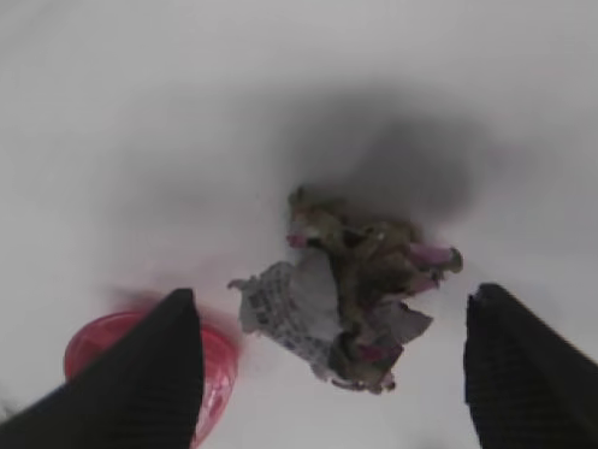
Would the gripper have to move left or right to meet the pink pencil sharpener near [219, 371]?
left

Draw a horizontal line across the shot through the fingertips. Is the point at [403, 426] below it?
yes

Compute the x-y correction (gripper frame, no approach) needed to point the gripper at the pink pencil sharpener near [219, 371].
left 29 mm, then down 36 mm

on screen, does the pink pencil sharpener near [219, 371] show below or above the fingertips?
below

